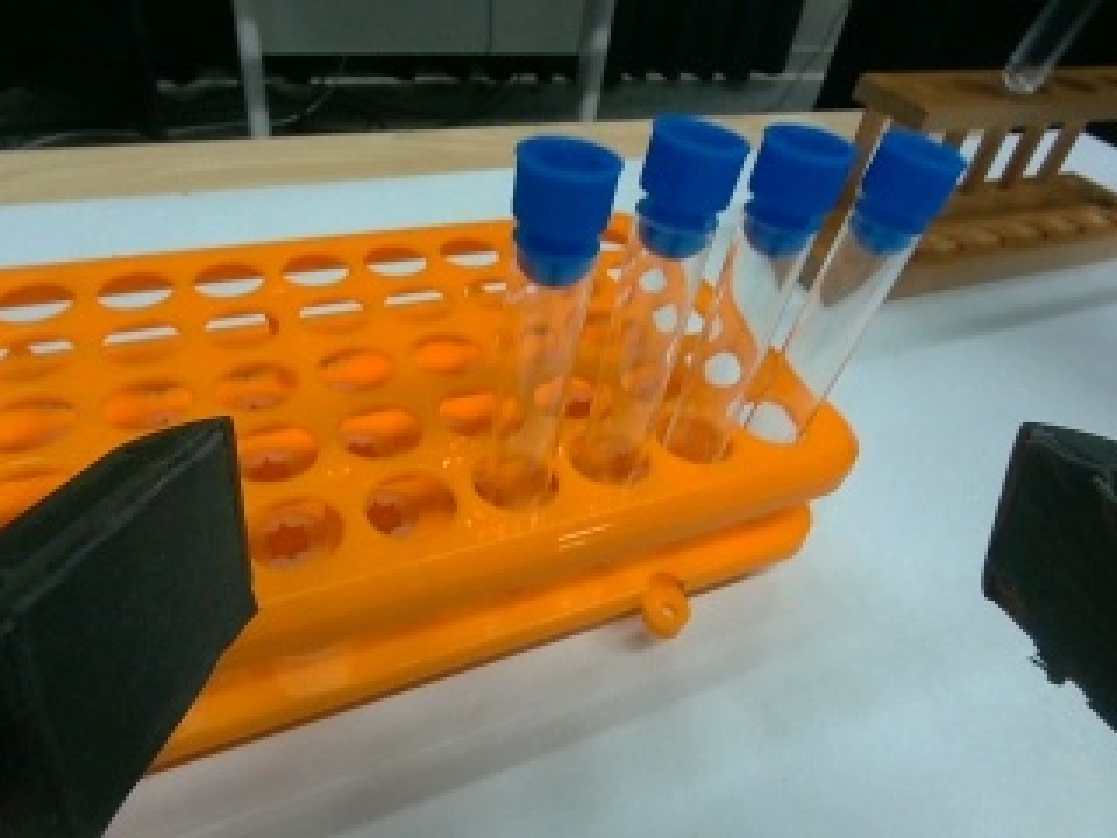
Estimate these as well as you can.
The width of the blue cap @ x=567, y=169 is 14 millimeters.
The span of the blue cap @ x=567, y=169 along its longest direction is 23 millimeters.
